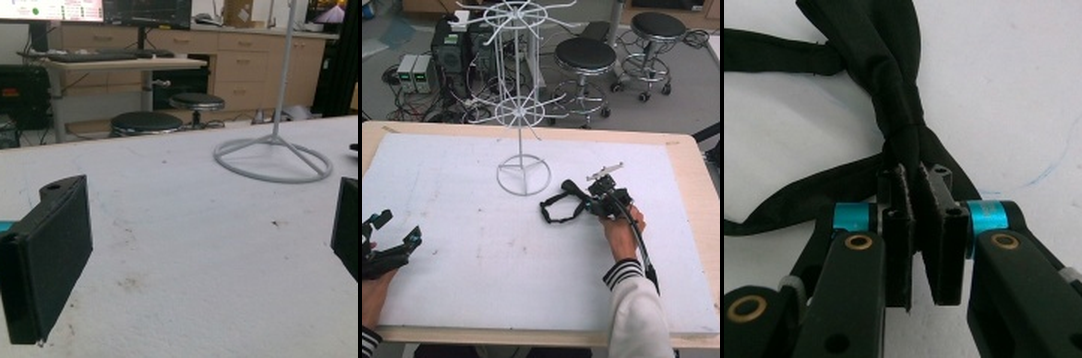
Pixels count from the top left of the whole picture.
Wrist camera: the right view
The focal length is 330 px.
Input: How far is the strap at x=900, y=112 from where the picture was taken? A rough figure will do.
Output: Close to 96 millimetres.
Input: The surface at x=829, y=79 is less than 50 millimetres from camera, true?
Output: no
Input: Kindly provide the distance between the strap at x=900, y=112 and the surface at x=873, y=120. A rough figure will do.
Output: My estimate is 32 millimetres.
Input: depth from camera for the surface at x=985, y=79
A rough figure will do.
Output: The depth is 141 millimetres.
Input: How far back from the lens is the surface at x=1045, y=243? A rough figure will do.
Output: I'd say 122 millimetres.
Input: Compute the norm of the vector from the surface at x=829, y=79 to the surface at x=809, y=102. A rough figure will do.
Output: Looks like 13 millimetres.
Input: how far away is the surface at x=932, y=103 from the camera in this shot
A rough figure will do.
Output: Its depth is about 133 millimetres.
Input: What distance separates the surface at x=727, y=63 from the camera? A rough figure will do.
Output: I'd say 119 millimetres.
